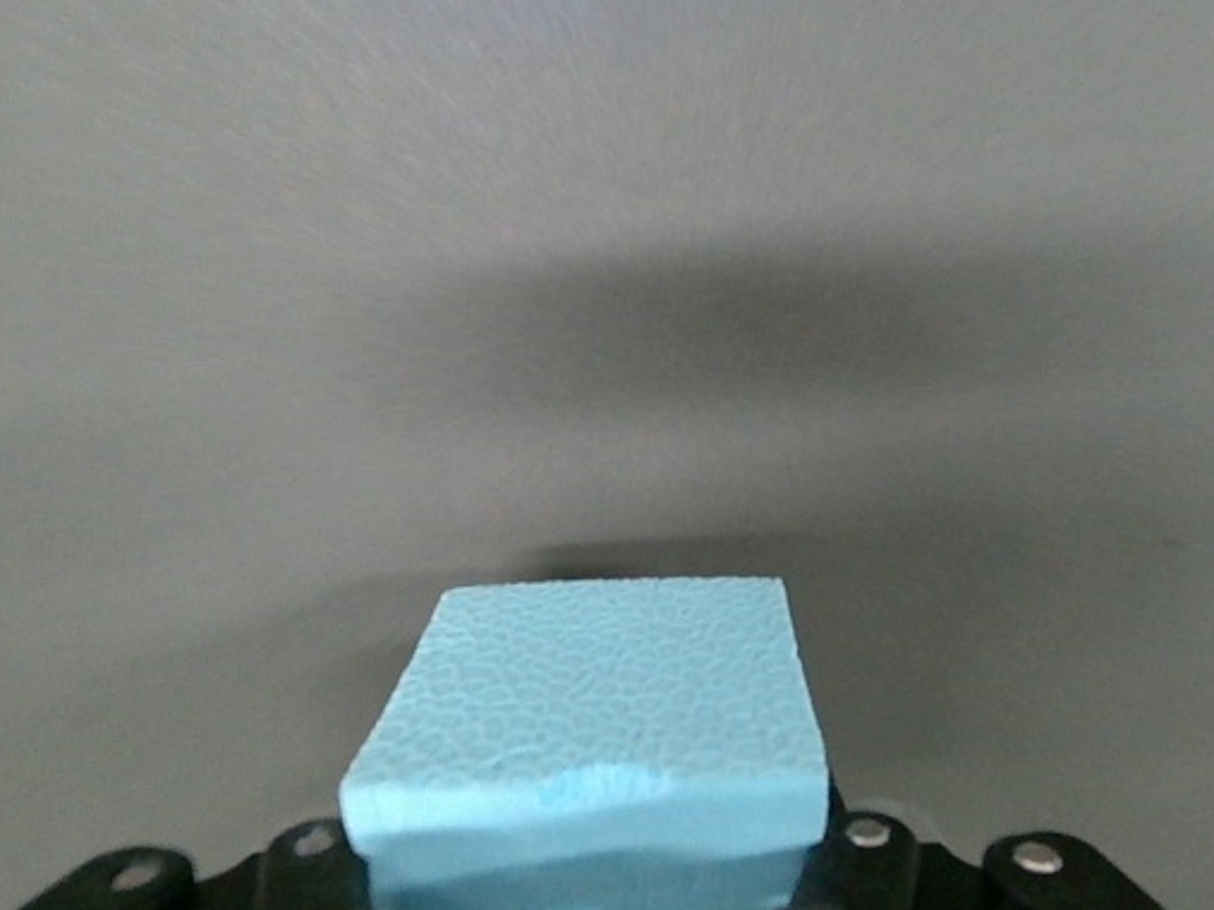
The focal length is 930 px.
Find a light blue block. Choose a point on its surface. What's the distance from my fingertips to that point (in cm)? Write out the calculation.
Where the fingertips would meet: pixel (617, 794), depth ≈ 16.4 cm
Light blue block: pixel (585, 791), depth ≈ 10.8 cm
Forward = object depth - fingertip depth = 10.8 - 16.4 = -5.6 cm
Right of the fingertips ≈ 0.0 cm
Down from the fingertips ≈ -2.2 cm
Distance = √(forward² + right² + down²) = √((-5.6)² + 0.0² + (-2.2)²) = 6.0 cm
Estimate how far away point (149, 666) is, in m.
0.196
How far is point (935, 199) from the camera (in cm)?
17.8
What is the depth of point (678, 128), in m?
0.172
